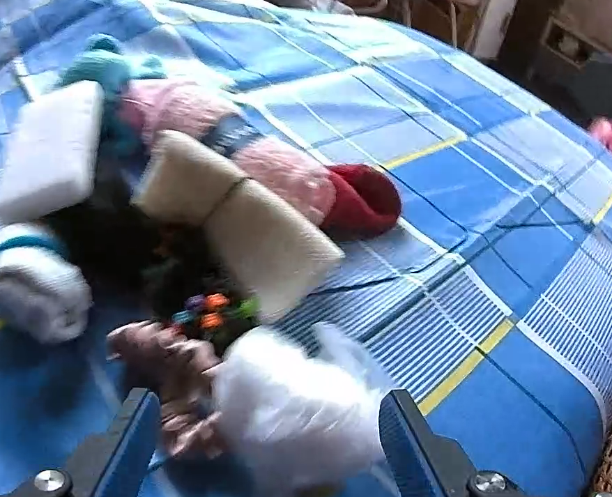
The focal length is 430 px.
- Which is the far one, the point at x=459, y=170 or the point at x=89, y=180?
(A) the point at x=459, y=170 (B) the point at x=89, y=180
- (A)
- camera to the point at x=603, y=477 distance pls
(A) 185 millimeters (B) 397 millimeters
- (A)
- If I'm looking through this camera, how far away is the point at x=155, y=73?
(A) 149 millimeters (B) 309 millimeters
- (B)
- I want to know how far the point at x=219, y=157 is from the camera.
(A) 102 millimeters (B) 50 millimeters (C) 208 millimeters
- (C)
